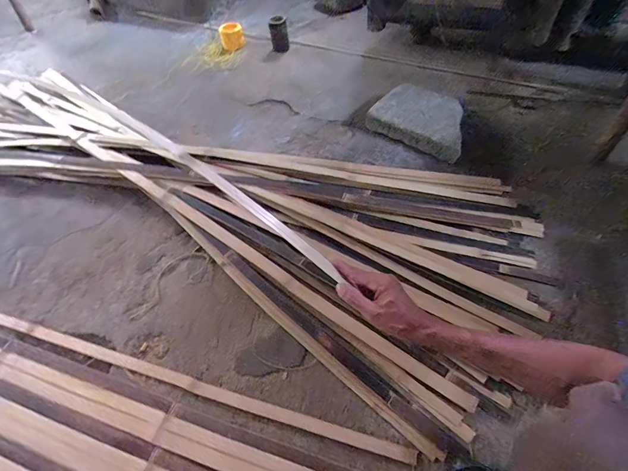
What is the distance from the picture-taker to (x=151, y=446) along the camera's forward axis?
1.971 feet

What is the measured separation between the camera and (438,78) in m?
1.259

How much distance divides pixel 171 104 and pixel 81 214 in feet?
1.797

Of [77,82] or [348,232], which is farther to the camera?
[77,82]

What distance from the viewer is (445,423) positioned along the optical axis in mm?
601

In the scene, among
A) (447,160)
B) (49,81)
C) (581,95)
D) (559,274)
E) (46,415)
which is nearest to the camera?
(46,415)

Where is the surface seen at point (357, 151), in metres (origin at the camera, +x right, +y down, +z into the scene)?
(0.132, -0.255, 1.064)

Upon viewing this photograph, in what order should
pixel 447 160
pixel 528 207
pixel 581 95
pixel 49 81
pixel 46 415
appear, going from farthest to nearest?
pixel 49 81
pixel 581 95
pixel 447 160
pixel 528 207
pixel 46 415

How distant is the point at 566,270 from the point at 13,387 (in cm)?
115.8

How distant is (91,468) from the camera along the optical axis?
23.18 inches

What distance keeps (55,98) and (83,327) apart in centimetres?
100.0

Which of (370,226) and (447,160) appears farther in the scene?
(447,160)

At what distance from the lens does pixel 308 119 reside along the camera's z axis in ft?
3.722

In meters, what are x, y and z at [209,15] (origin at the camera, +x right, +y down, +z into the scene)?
(-0.510, -1.073, 1.700)

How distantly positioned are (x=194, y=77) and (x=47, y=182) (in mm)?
653

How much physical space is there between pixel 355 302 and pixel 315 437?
294 millimetres

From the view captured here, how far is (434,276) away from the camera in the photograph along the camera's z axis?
735mm

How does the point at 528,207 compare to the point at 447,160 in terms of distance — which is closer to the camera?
the point at 528,207

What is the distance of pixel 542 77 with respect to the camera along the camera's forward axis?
116.2 cm

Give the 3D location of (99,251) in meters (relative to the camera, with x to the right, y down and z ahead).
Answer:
(-0.545, 0.041, 0.883)

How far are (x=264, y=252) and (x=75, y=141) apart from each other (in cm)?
72.2

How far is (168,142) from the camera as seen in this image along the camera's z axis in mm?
1012

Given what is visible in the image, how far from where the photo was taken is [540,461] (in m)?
0.553
